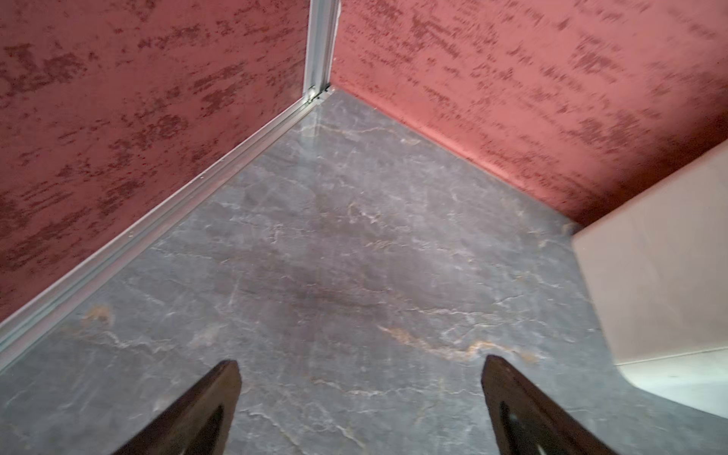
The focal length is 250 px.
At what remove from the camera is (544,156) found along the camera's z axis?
1.317ft

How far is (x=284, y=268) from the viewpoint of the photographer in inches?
9.68

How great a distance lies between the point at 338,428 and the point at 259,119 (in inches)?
15.20

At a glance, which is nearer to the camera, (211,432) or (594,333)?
(211,432)

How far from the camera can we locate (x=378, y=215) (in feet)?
1.022

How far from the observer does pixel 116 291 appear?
201 millimetres

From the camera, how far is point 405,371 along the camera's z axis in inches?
8.87

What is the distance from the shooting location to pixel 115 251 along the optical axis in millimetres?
252

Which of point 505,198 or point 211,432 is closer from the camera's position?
point 211,432

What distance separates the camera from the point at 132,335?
18.9 centimetres

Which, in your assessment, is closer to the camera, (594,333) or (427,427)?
(427,427)

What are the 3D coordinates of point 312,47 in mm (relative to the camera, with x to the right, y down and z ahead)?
(-78, -268, 411)

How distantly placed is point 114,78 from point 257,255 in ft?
0.558

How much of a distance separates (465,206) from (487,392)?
298 mm

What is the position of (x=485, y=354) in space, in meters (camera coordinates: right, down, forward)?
(0.123, 0.119, 0.253)

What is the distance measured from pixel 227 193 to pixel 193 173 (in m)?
0.089

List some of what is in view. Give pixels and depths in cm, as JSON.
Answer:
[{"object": "white foam drawer box", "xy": [649, 275], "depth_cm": 27.8}]

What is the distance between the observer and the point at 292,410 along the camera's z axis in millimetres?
190
